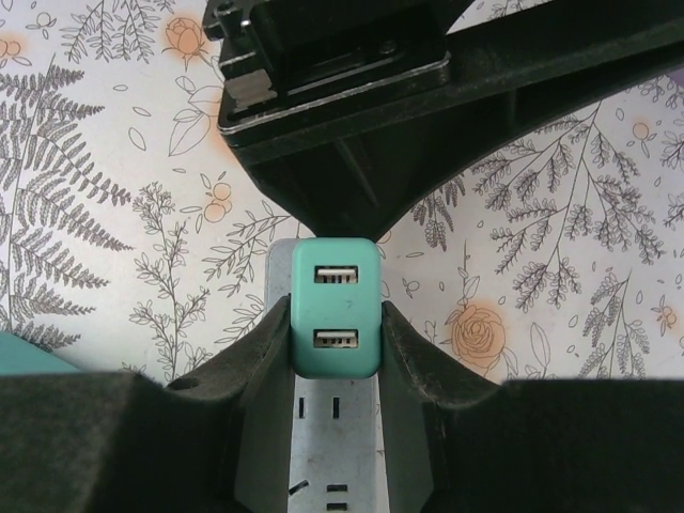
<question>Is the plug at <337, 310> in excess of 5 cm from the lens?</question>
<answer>Yes</answer>
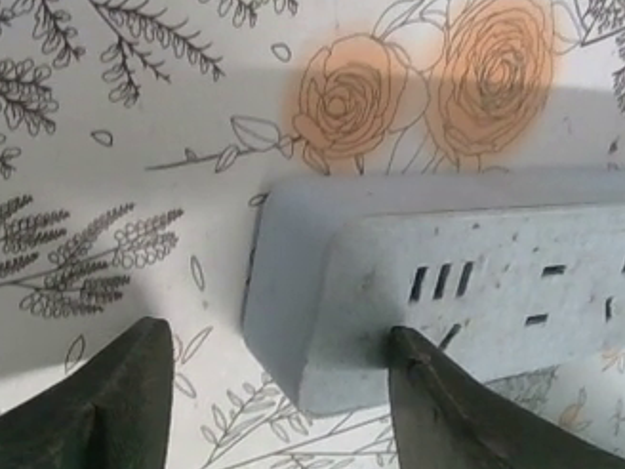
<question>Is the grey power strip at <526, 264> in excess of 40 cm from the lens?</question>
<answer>No</answer>
